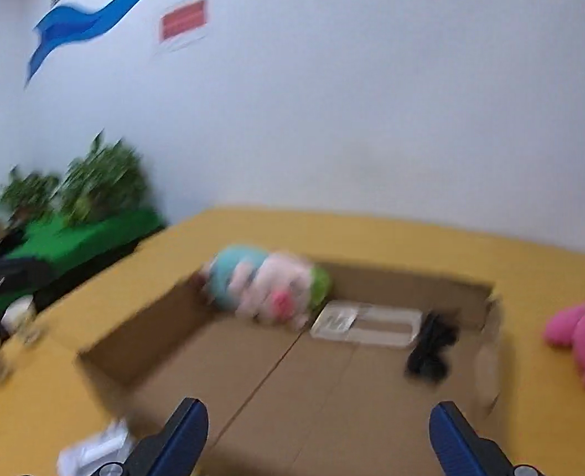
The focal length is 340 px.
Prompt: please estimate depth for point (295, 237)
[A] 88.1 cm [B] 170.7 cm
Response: [A] 88.1 cm

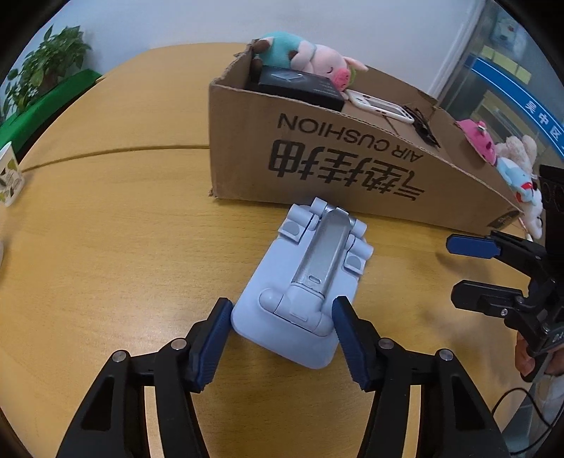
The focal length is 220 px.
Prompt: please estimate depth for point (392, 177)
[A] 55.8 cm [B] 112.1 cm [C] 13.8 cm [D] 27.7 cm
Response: [C] 13.8 cm

